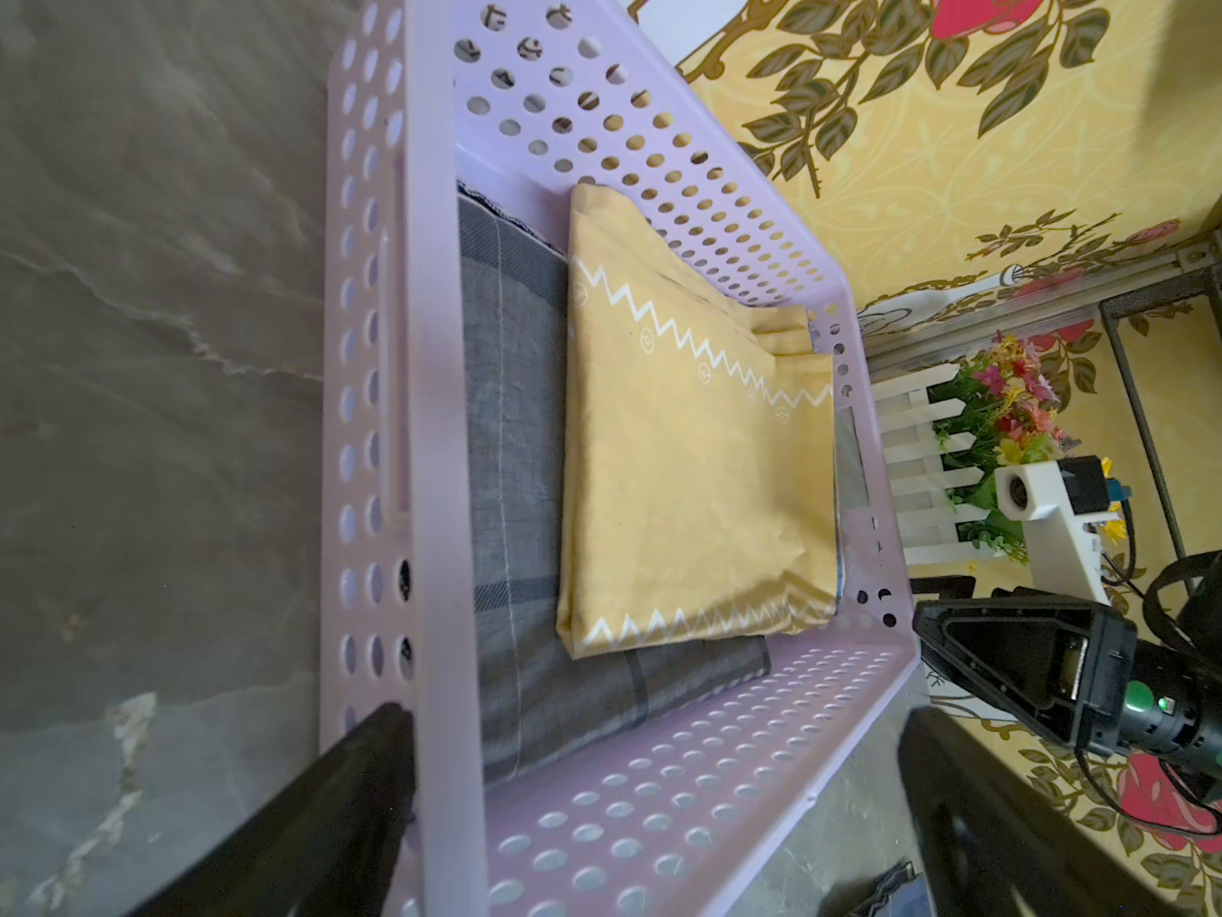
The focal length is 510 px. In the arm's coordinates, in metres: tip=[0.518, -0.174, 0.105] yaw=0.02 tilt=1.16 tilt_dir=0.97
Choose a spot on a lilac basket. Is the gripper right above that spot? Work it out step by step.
Lilac basket: at (534, 100)
Where the gripper would land: (386, 708)
Offset right in the image ≈ 0.001 m
Offset up in the image ≈ 0.206 m
Image right, in the arm's axes = (cos(yaw), sin(yaw)) = (cos(0.02), sin(0.02)) = (1.000, 0.020)
Image up, in the arm's axes = (-sin(yaw), cos(yaw)) = (-0.020, 1.000)
Move = offset right × image right + offset up × image up = 0.001 × (1.000, 0.020) + 0.206 × (-0.020, 1.000) = (-0.003, 0.206) m
Goal = tip + move = (0.518, -0.174) + (-0.003, 0.206) = (0.515, 0.032) m
Distance to move = √((-0.003)² + 0.206²) = 0.206 m
Lined up (within 0.02 m)? 0.206 ≥ 0.02, so no
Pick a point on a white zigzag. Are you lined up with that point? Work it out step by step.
White zigzag: at (702, 348)
Where the gripper would land: (386, 708)
Offset right in the image ≈ 0.136 m
Offset up in the image ≈ 0.168 m
Image right, in the arm's axes = (cos(yaw), sin(yaw)) = (cos(0.02), sin(0.02)) = (1.000, 0.020)
Image up, in the arm's axes = (-sin(yaw), cos(yaw)) = (-0.020, 1.000)
Move = offset right × image right + offset up × image up = 0.136 × (1.000, 0.020) + 0.168 × (-0.020, 1.000) = (0.133, 0.171) m
Goal = tip + move = (0.518, -0.174) + (0.133, 0.171) = (0.651, -0.003) m
Distance to move = √(0.133² + 0.171²) = 0.217 m
Lined up (within 0.02 m)? 0.217 ≥ 0.02, so no
